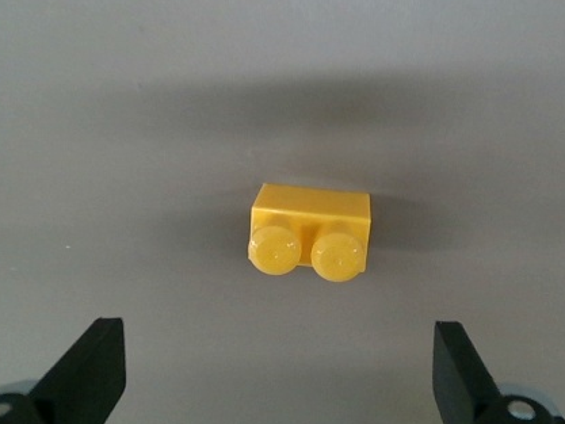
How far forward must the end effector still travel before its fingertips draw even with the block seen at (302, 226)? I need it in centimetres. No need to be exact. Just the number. 10
